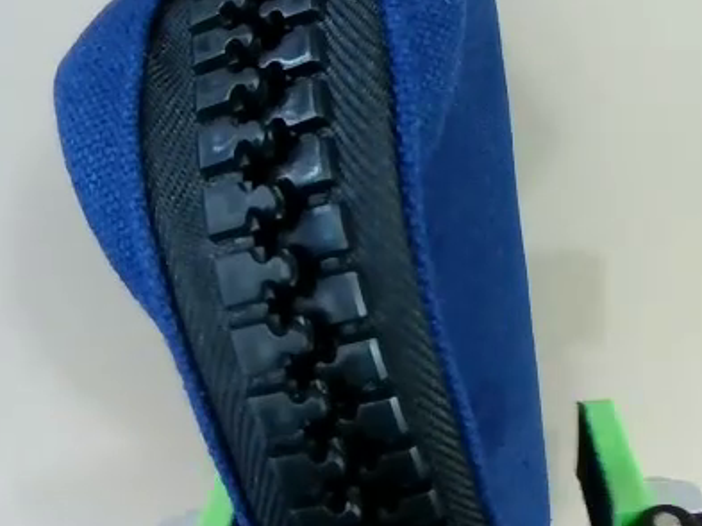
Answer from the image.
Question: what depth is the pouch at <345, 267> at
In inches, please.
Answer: about 3.0 in

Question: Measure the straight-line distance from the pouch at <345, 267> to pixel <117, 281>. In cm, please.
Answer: about 12.4 cm

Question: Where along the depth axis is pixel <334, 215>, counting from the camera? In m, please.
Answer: about 0.077 m

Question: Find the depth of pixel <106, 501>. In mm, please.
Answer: about 213 mm

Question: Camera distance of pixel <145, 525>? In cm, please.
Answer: about 21.7 cm

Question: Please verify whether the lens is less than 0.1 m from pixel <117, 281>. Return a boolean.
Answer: false

